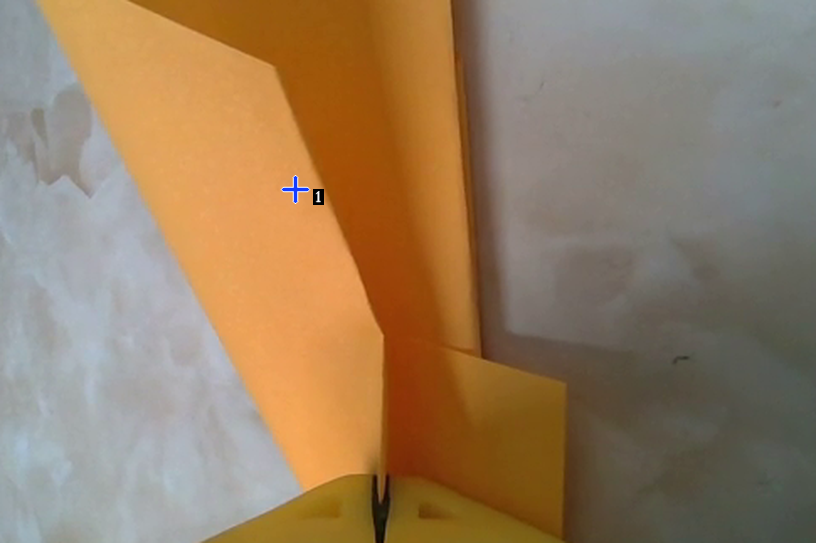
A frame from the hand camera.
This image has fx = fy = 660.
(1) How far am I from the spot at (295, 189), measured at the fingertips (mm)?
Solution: Looks like 47 millimeters.
